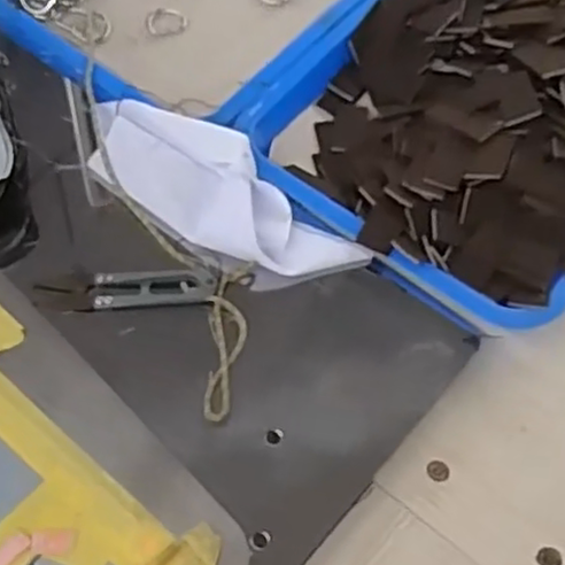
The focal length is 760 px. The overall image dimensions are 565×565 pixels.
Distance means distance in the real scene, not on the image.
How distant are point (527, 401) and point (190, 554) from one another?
211 mm

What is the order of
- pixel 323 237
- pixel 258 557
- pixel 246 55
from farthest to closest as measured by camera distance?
pixel 246 55 > pixel 323 237 > pixel 258 557

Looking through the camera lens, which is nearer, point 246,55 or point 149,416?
point 149,416

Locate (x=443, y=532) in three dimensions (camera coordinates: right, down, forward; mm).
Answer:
(83, 130, 399)

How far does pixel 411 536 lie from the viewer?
395 millimetres

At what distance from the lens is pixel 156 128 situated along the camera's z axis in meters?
0.475

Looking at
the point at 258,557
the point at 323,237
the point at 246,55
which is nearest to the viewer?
the point at 258,557

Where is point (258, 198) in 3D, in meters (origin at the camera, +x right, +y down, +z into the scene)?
(-0.015, -0.048, 0.456)

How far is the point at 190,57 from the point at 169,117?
90 millimetres

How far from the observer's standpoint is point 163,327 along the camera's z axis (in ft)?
1.375

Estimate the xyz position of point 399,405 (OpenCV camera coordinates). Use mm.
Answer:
(61, 66, 411)

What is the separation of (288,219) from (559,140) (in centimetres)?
16.8

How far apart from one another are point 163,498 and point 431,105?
0.997 ft

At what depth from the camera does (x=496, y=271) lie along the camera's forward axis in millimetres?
450

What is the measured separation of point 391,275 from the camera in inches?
18.04

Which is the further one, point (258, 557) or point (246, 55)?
point (246, 55)

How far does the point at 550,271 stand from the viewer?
45.1 cm

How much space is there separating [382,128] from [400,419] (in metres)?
0.203

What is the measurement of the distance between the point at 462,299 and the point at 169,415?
0.176m

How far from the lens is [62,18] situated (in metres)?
0.552

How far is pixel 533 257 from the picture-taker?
1.489 feet

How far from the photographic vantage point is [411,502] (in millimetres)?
403

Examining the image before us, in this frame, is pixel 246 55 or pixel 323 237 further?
pixel 246 55
